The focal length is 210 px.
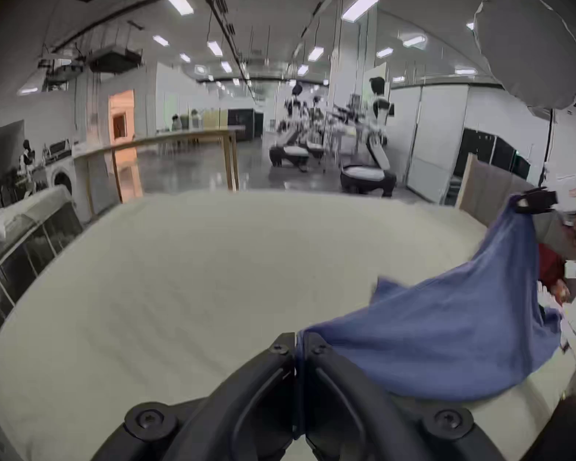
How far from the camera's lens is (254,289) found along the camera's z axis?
42.2 centimetres

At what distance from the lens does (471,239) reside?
0.70 metres

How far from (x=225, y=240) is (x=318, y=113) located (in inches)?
175.72

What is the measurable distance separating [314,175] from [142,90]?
607.3cm

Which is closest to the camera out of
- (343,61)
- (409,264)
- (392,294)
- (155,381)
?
(155,381)

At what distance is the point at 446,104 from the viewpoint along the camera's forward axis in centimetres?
198.9

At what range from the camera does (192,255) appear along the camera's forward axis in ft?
1.69

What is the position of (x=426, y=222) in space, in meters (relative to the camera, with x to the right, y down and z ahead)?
(0.623, -0.044, 0.808)

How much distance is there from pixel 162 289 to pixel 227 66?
8.41m

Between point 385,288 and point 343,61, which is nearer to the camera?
point 385,288

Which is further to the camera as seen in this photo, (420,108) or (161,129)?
(161,129)

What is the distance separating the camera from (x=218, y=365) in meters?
0.27

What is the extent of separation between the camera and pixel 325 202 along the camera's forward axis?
2.993ft

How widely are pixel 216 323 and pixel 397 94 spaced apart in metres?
4.41

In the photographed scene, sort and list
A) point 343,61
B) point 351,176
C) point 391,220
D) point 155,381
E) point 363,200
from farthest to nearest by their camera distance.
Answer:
point 343,61
point 351,176
point 363,200
point 391,220
point 155,381

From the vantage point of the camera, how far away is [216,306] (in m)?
0.37

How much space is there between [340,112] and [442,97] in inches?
64.98

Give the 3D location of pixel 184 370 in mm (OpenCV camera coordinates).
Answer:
(-164, 212, 249)

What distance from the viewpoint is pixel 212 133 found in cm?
148.7

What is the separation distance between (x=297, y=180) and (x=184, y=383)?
9.831 ft

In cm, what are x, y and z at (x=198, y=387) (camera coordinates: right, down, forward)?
(-13.5, 22.4, 22.8)

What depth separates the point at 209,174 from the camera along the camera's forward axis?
11.525 feet
